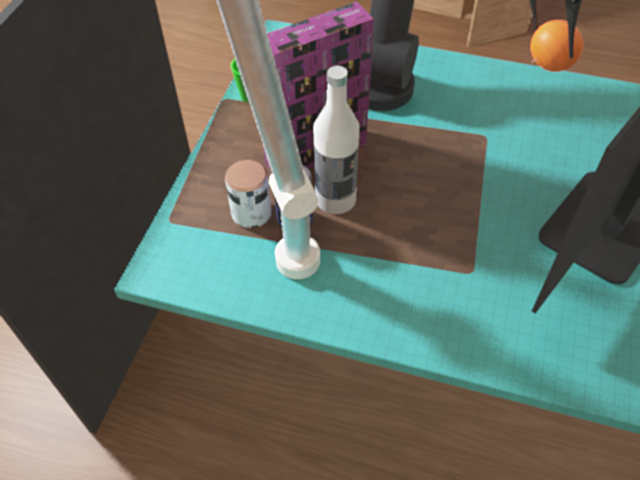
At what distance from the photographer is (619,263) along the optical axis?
118.7 cm

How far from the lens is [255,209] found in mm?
1211

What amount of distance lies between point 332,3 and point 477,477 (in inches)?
86.34

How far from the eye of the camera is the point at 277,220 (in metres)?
1.251

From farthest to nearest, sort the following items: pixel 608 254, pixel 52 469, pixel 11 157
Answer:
pixel 52 469
pixel 11 157
pixel 608 254

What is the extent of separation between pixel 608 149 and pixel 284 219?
1.643 feet

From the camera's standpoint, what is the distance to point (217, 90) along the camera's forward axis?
2.790 metres

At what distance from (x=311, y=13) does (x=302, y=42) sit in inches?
83.06

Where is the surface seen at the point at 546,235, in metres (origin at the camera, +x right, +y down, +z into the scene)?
(0.407, -0.008, 1.225)

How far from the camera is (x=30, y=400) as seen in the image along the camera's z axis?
1990 millimetres

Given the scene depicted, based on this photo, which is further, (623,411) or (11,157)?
(11,157)

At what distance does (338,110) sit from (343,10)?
0.192 m

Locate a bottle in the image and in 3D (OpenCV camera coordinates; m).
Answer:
(336,148), at (0.027, -0.152, 1.134)

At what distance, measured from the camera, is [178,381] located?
2.020 meters

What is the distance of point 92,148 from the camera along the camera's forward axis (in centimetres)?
157.2

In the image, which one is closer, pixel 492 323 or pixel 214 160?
pixel 492 323

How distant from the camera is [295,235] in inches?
43.65

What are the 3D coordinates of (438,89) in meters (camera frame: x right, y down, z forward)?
(0.257, -0.326, 1.477)
